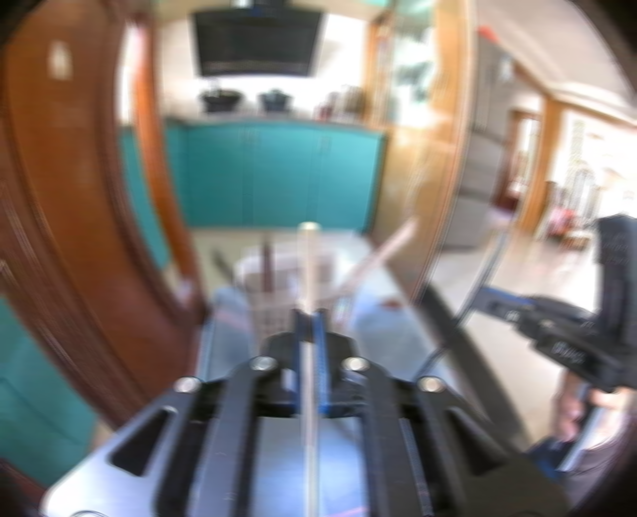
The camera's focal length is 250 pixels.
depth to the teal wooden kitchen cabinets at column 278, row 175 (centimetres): 145.6
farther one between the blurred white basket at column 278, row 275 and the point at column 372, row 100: point at column 372, row 100
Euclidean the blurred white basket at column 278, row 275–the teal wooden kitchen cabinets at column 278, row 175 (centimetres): 125.5
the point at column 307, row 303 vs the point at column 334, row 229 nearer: point at column 307, row 303
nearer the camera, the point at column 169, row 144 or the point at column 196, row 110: point at column 169, row 144
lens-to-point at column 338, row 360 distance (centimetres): 8.5
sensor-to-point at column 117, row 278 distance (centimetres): 16.8
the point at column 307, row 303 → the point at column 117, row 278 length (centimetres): 17.5
